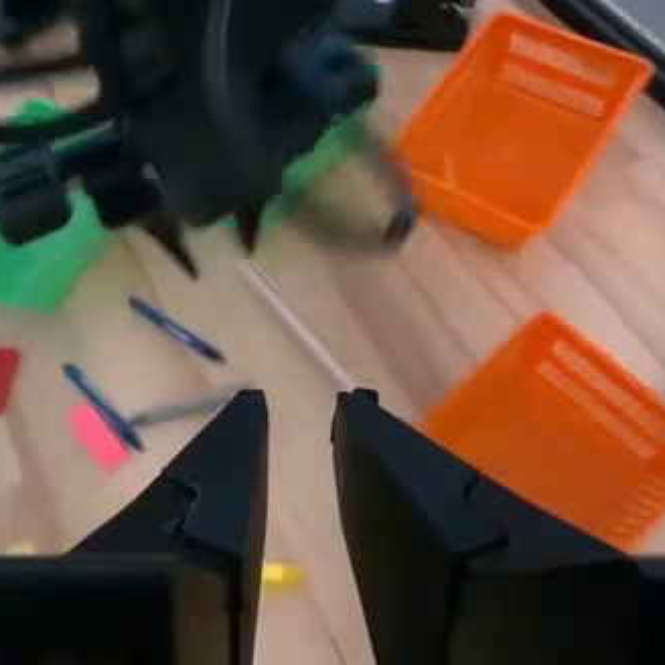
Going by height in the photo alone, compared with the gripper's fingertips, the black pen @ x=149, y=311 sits higher.
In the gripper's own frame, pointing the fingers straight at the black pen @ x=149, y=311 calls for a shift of 8.1 cm left and 11.7 cm down.
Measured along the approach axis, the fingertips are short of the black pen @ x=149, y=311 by 35.3 cm.
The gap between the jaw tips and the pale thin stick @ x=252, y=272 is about 37.5 cm.
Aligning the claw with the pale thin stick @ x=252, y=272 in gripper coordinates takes 0.6 cm left and 9.1 cm down.
